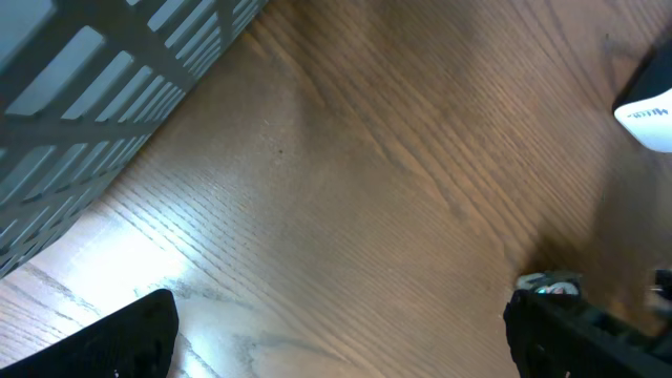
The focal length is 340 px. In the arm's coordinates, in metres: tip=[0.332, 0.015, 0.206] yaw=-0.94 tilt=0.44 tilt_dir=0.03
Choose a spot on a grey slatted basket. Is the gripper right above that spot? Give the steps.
Grey slatted basket: at (106, 59)
Going straight down, the gripper lands at: (275, 204)
Gap right in the image ≈ -0.067 m
Gap up in the image ≈ 0.074 m
Image right, in the arm's axes = (cos(yaw), sin(yaw)) = (cos(-0.94), sin(-0.94)) = (0.590, -0.808)
Image up, in the arm's axes = (-sin(yaw), cos(yaw)) = (0.808, 0.590)
Move = gap right * image right + gap up * image up = -0.067 * (0.590, -0.808) + 0.074 * (0.808, 0.590) = (0.020, 0.098) m
Target = tip + move = (0.332, 0.015) + (0.020, 0.098) = (0.352, 0.113) m
Length of the move = sqrt(0.020^2 + 0.098^2) = 0.100 m
Lined up (within 0.02 m)? 0.100 >= 0.02, so no
